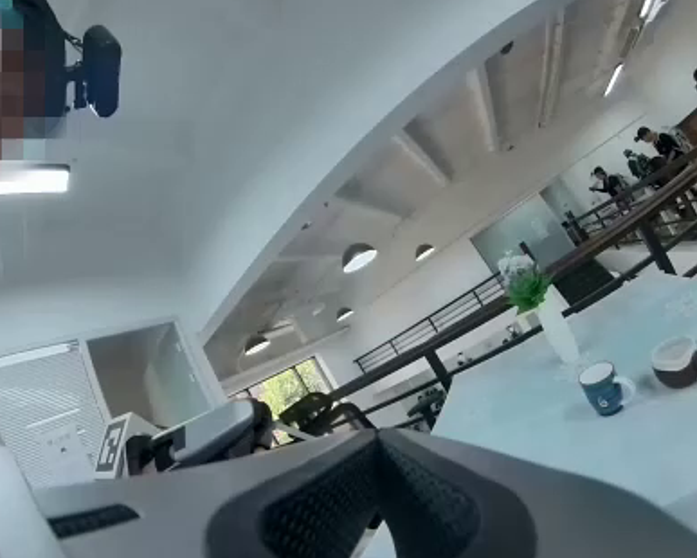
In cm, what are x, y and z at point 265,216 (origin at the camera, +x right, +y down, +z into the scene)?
(-65.1, -48.7, 208.6)

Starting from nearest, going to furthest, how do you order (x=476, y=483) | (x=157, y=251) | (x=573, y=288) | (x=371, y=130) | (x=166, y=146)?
(x=476, y=483) → (x=371, y=130) → (x=166, y=146) → (x=157, y=251) → (x=573, y=288)

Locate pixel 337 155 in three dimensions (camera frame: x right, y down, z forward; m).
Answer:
(-0.078, -0.799, 1.687)

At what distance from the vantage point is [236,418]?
0.20m

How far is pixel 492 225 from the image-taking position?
5.97 metres

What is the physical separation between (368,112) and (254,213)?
1.18 m

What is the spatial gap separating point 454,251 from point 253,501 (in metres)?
6.42

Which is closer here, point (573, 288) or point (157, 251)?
point (157, 251)

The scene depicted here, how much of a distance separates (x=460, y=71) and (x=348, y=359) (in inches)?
220.36

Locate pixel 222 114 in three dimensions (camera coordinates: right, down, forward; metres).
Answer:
(-1.205, -1.550, 2.271)

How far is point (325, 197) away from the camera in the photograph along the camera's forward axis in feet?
6.32

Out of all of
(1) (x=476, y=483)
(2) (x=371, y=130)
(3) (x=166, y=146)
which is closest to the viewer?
(1) (x=476, y=483)

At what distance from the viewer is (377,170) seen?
14.575 feet

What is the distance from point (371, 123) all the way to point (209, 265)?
2000 mm

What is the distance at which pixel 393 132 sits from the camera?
1629mm

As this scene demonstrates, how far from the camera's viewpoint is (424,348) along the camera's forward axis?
1523 millimetres

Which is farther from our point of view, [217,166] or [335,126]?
[217,166]

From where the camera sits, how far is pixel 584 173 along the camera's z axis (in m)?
4.56

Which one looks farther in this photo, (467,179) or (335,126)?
(467,179)

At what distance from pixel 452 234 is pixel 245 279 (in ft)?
16.50

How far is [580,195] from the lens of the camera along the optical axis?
467.1 cm

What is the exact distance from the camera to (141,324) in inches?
94.81

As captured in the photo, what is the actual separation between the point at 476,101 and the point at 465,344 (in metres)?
4.66
